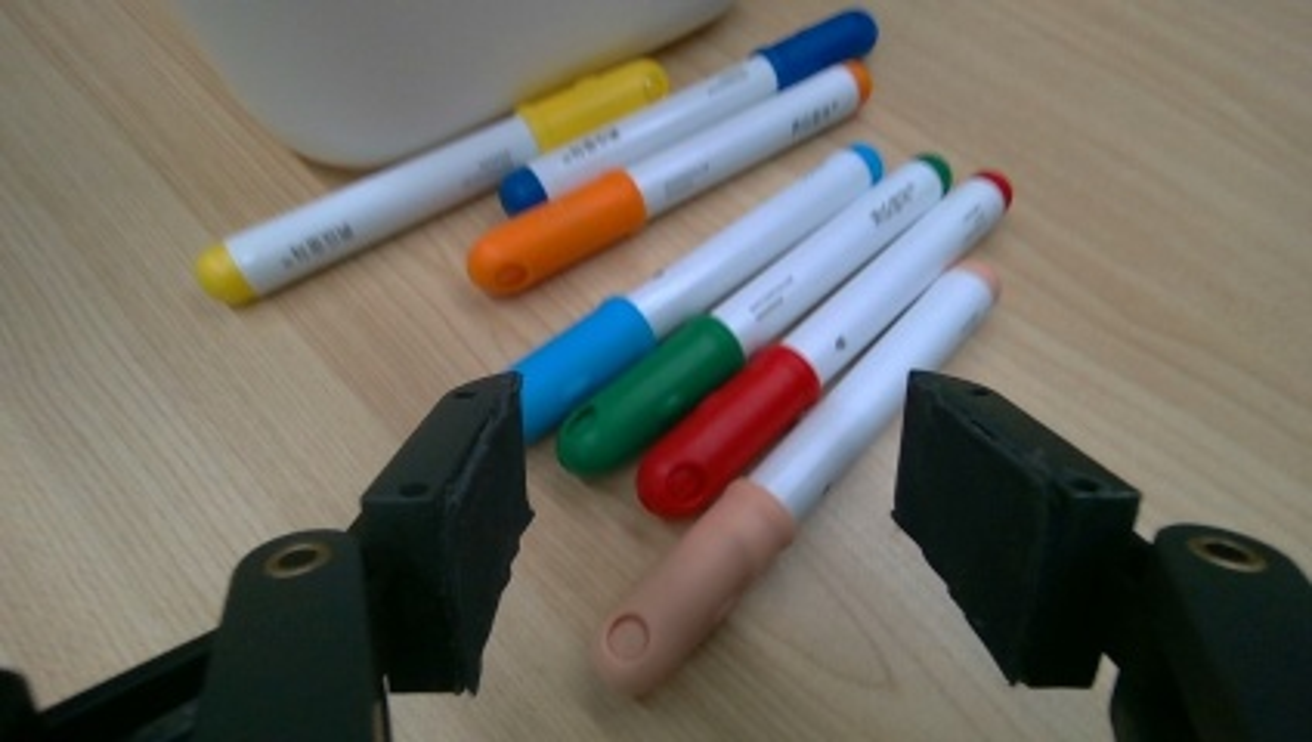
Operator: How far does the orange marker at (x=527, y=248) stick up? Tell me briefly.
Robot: I'd say 16 mm.
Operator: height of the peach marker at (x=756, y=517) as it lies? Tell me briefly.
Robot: It stands 16 mm high.
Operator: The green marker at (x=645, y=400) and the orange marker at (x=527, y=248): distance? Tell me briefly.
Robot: Roughly 50 mm in a straight line.
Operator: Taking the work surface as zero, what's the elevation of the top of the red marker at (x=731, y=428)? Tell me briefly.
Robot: It reaches 17 mm.
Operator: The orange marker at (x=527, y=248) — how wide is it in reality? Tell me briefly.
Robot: Around 14 mm, I'd say.
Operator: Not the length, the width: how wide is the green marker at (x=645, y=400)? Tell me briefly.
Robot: It measures about 13 mm.
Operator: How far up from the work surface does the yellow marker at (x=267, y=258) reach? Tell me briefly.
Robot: Its top is 16 mm up.
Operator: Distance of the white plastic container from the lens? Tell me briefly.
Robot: 154 mm, roughly.
